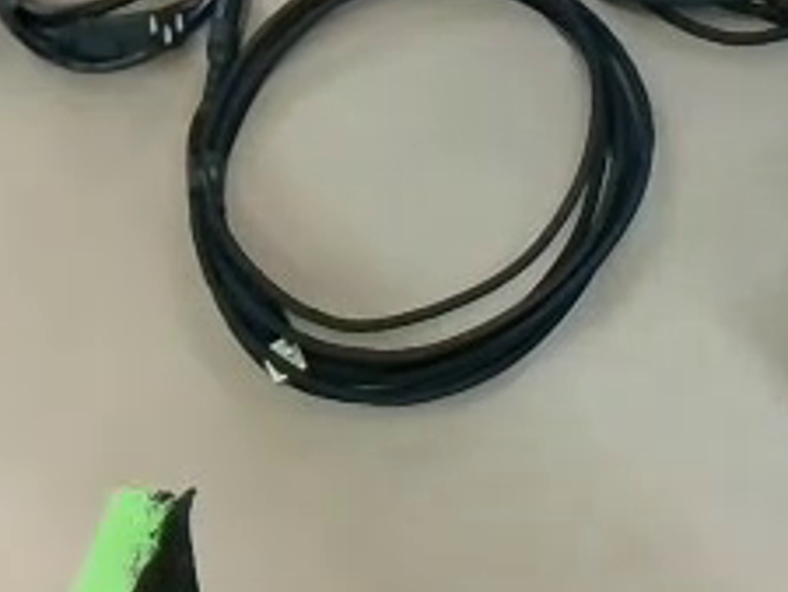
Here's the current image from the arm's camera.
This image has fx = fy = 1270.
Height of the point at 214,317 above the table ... 0.000 m
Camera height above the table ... 0.398 m
